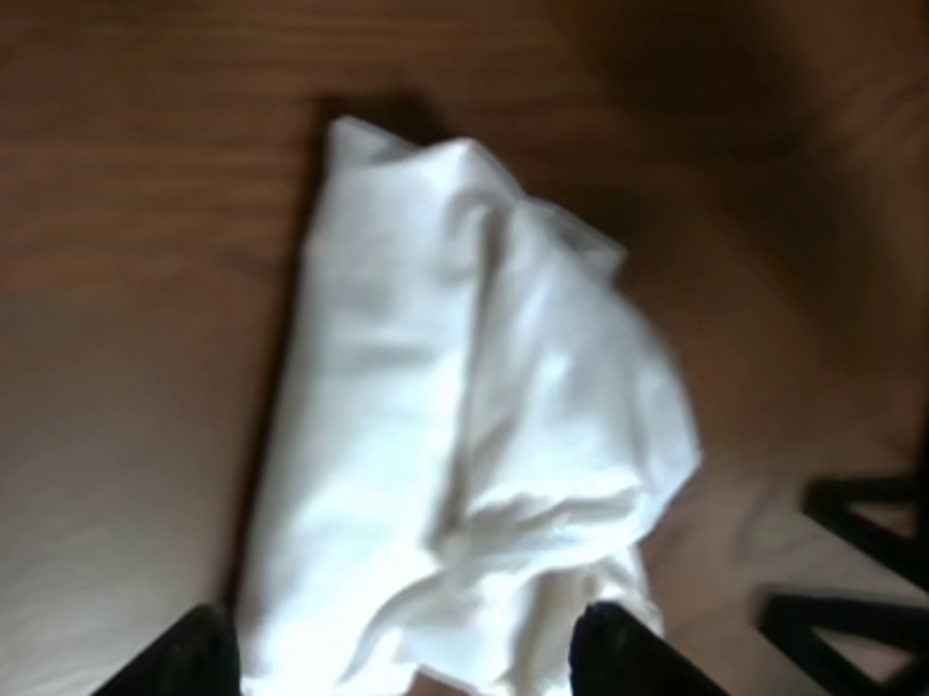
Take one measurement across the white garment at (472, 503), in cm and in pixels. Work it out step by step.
Real size ~ 18.8 cm
Edges: (439, 678), (531, 198)
Size in pixels = sqrt((531 - 439)**2 + (678 - 198)**2) = 489 px
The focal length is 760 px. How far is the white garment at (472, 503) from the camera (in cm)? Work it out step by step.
Depth = focal length * real size / size in pixels = 760 * 18.8 / 489 = 29.2 cm
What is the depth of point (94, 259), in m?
0.252
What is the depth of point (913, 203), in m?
0.518
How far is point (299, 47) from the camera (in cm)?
28.1
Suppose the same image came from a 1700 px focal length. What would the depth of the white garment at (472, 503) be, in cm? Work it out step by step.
Depth = focal length * real size / size in pixels = 1700 * 18.8 / 489 = 65.4 cm
